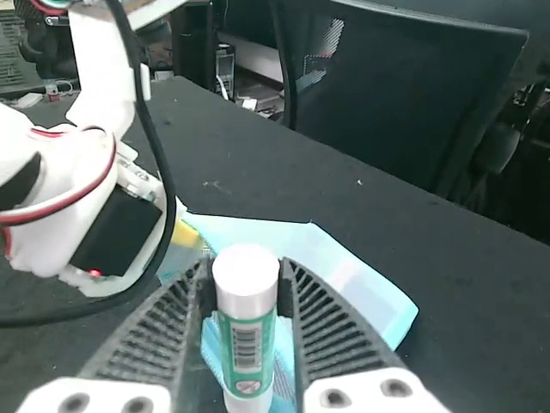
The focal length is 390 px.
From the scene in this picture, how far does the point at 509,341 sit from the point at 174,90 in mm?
518

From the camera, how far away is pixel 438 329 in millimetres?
299

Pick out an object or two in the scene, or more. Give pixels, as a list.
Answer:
- glue stick (244, 336)

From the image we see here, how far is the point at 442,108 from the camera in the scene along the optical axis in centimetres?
61.9

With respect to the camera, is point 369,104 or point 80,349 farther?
point 369,104

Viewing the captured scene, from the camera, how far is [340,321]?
97mm

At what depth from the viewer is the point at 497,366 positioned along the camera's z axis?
0.279 metres

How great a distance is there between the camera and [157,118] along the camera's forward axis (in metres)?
0.524

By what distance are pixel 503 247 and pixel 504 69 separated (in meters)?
0.300

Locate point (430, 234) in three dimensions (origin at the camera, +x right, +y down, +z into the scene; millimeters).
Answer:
(156, 31, 381)

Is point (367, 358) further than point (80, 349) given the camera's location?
No

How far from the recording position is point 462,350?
287 mm

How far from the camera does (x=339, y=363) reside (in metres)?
0.085

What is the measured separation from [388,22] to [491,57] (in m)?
0.156

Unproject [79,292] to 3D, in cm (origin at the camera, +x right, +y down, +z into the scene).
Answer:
(-14.9, 7.0, 30.6)

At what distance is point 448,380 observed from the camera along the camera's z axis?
269 millimetres

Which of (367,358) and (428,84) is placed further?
(428,84)

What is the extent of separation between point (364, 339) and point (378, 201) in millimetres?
341
